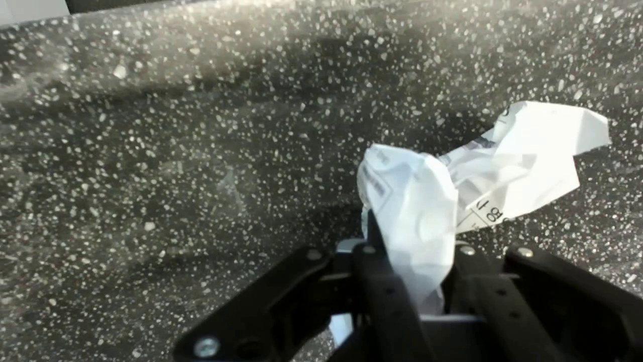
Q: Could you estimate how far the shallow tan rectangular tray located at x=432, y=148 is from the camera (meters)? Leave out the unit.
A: not in view
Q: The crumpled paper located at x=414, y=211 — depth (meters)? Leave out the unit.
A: 0.124
